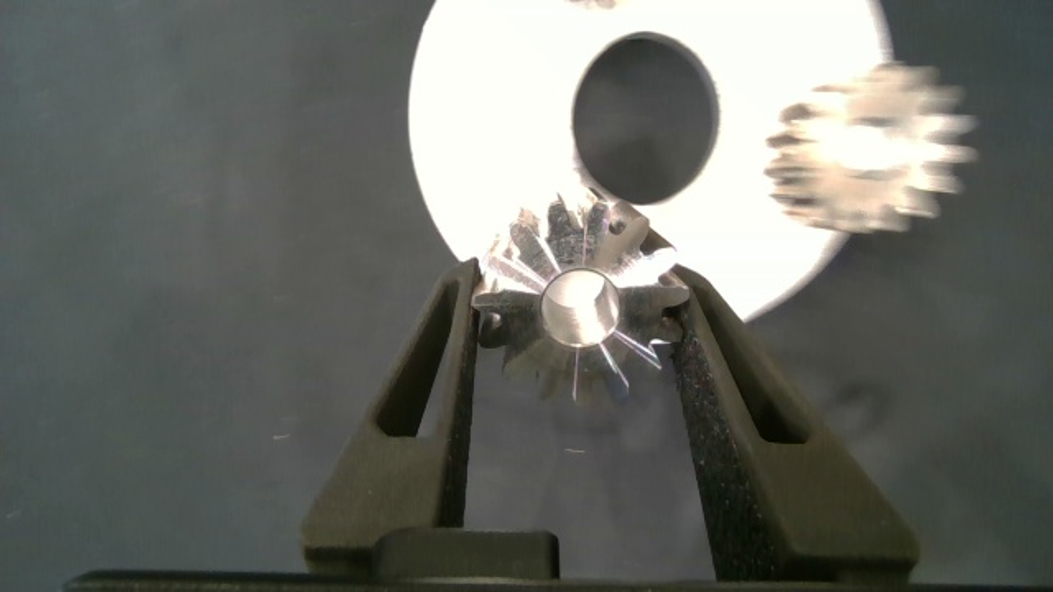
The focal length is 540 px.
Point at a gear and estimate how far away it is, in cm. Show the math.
Pixel: (864, 142)
Opposite edges: (869, 73), (869, 231)
Span in pixels = 231 - 73 = 158 px
Actual span ≈ 4.4 cm
Depth = focal length * actual span / span in pixels = 540 * 4.4 / 158 = 15.0 cm
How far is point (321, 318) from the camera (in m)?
0.184
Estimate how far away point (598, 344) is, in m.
0.106
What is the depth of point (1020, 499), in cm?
19.4
